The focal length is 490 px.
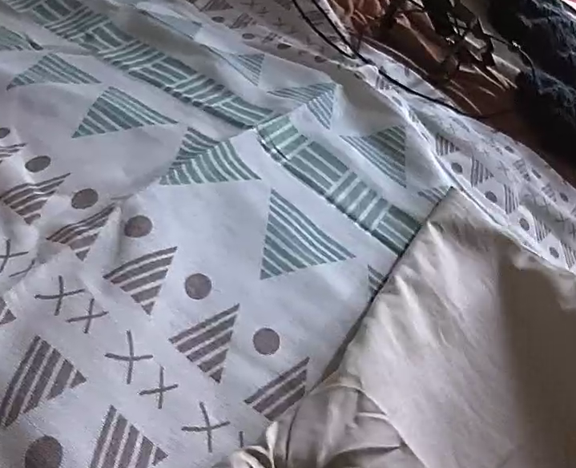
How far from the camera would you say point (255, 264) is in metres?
0.278

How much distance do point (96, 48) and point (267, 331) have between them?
30.2 centimetres

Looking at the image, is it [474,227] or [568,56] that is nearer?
[474,227]

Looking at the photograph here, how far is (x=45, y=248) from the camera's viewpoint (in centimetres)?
22.6

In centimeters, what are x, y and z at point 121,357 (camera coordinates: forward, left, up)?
(19.8, 7.2, -4.9)

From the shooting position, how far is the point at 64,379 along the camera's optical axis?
0.583ft

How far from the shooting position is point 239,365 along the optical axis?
0.748 ft

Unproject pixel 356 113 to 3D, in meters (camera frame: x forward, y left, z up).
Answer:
(0.450, -0.060, 0.114)

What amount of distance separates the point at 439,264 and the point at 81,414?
0.247 m

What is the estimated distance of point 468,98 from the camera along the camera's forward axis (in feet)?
2.049

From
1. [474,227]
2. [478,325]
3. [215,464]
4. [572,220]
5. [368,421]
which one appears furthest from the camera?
[572,220]

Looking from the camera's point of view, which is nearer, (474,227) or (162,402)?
(162,402)

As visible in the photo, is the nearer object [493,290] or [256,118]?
[493,290]

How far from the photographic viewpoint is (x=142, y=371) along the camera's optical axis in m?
0.200

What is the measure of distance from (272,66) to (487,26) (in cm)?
56.8

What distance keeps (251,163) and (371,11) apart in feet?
1.474

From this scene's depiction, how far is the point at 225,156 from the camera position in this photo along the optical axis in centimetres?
32.5

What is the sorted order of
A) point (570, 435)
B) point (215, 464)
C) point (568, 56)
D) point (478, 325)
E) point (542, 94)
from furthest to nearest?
1. point (568, 56)
2. point (542, 94)
3. point (478, 325)
4. point (570, 435)
5. point (215, 464)

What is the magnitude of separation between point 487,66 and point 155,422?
620 mm

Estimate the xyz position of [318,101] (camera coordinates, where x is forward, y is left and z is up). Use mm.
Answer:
(428, -25, 119)

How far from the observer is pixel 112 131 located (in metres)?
0.312

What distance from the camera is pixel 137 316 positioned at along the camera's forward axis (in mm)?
216

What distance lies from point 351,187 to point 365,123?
0.326 ft
